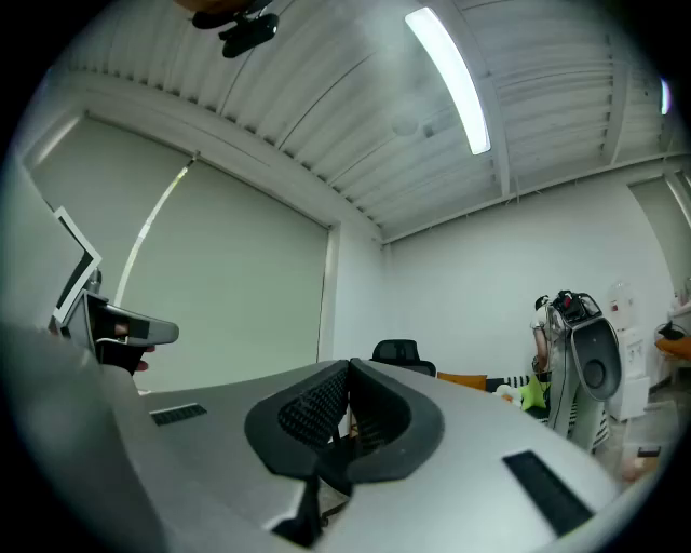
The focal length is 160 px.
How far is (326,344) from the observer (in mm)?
1661

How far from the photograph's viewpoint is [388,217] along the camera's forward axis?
2540 mm

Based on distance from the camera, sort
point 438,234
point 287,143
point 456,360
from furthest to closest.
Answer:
point 438,234 → point 456,360 → point 287,143

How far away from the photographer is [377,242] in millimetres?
2743

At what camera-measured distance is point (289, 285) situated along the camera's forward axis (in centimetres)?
166.0

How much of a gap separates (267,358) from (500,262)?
281.9 centimetres

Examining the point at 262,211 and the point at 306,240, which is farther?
the point at 306,240

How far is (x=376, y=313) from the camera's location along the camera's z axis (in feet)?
7.432

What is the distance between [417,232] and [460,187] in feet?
3.207

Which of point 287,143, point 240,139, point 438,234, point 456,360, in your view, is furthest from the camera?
point 438,234

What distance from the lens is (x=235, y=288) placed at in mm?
1250

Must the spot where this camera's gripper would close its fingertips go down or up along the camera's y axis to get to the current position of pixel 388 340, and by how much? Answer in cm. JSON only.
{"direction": "down", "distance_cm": 47.7}

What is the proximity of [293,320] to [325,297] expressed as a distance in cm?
46.1

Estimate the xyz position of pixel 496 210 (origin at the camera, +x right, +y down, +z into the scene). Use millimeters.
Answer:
(2092, -898, 1762)

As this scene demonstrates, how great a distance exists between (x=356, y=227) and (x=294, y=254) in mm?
1061

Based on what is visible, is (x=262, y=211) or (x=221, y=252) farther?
(x=262, y=211)

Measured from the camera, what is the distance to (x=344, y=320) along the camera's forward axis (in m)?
1.796

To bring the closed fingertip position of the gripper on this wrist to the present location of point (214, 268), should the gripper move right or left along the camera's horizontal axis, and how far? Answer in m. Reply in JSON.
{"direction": "left", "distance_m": 1.113}

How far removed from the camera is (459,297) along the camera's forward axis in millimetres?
1873

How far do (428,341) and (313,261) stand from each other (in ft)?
6.013

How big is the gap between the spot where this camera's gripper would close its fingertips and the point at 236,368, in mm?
1546

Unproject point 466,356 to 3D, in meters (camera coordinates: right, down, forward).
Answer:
(1.423, 1.008, 1.586)

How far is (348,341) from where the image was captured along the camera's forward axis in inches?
69.24

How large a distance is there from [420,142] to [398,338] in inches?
98.84

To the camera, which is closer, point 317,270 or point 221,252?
point 221,252

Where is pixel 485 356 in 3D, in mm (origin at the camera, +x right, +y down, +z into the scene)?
(1581, 969, 1438)

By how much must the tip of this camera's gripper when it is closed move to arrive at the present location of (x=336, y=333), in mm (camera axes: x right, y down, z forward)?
(-123, 581, 1557)
